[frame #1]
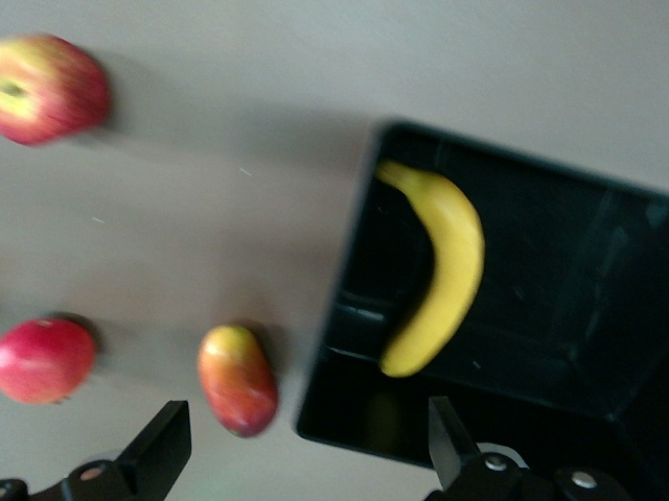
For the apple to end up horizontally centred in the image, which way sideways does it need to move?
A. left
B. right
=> B
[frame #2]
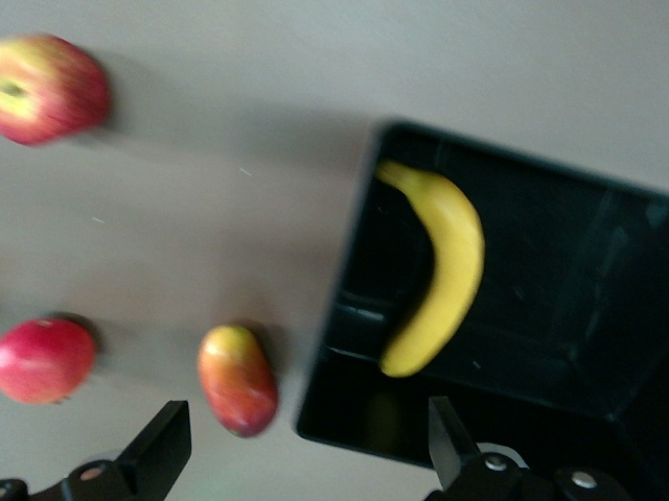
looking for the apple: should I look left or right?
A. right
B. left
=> B
